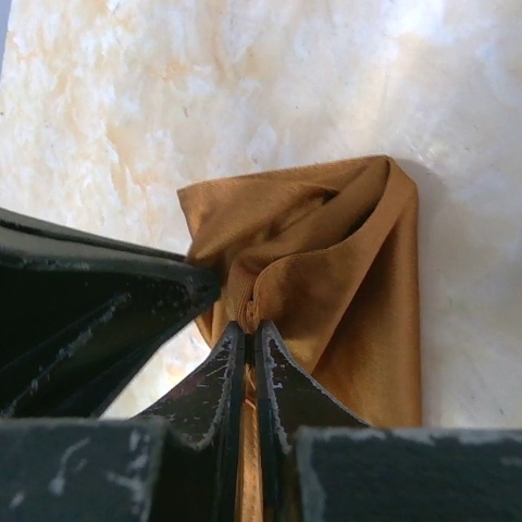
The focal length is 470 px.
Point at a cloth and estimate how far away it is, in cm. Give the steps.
Position in the image: (301, 231)
Endpoints: (222, 294), (418, 290)
Apparent size = √((418 − 222)² + (294 − 290)²) = 196 px
Actual size ≈ 6.2 cm
Distance from the camera = focal length × actual size ÷ apparent size = 470 × 6.2 ÷ 196 = 14.9 cm
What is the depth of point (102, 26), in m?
0.268
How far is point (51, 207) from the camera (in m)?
0.333
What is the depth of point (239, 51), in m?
0.194
